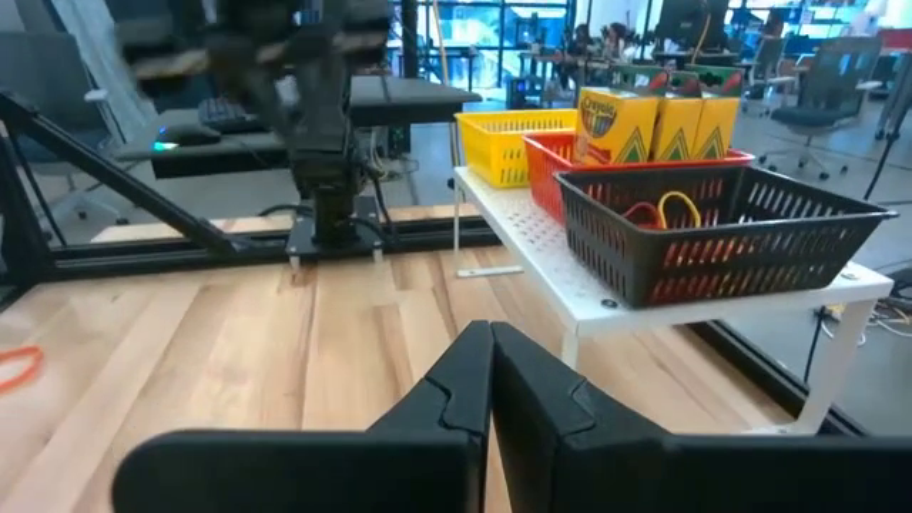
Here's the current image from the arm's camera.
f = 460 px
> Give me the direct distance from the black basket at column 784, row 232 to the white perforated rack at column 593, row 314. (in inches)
roughly 4.1 inches
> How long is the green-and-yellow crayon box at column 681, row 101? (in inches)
roughly 2.4 inches
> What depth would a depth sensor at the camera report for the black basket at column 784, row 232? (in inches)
roughly 9.2 inches
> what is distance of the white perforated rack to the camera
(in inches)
roughly 10.0 inches
